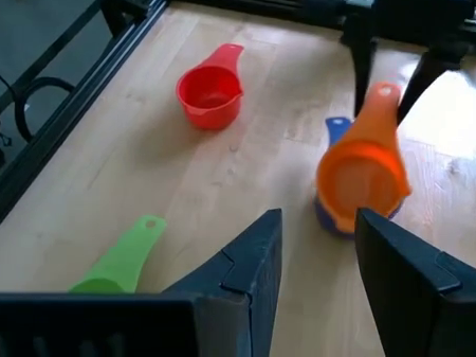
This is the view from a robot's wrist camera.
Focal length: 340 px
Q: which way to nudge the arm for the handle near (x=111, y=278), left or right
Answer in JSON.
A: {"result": "left"}
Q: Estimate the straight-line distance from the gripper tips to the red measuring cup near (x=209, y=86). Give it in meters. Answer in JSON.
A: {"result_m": 0.360}
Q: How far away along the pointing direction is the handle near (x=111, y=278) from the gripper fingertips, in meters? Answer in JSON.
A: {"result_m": 0.146}
